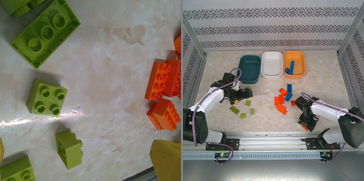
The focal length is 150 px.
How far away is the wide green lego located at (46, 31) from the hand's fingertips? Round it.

I'd put it at 10 cm.

